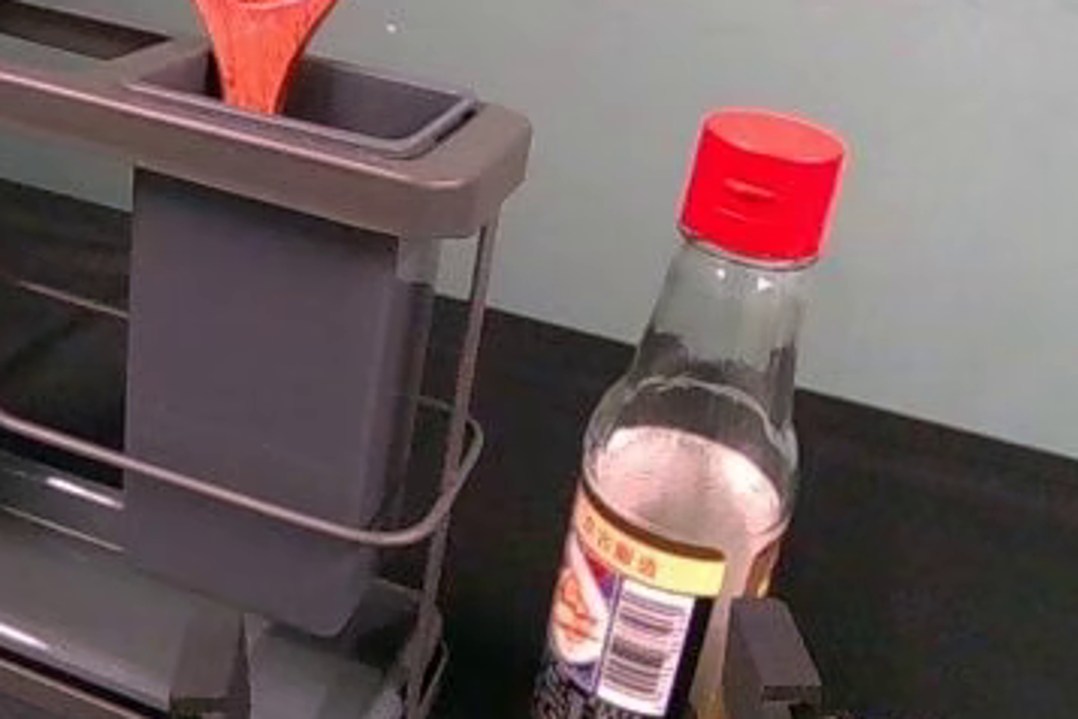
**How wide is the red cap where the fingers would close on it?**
2.8 cm

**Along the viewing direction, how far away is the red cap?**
22.8 cm

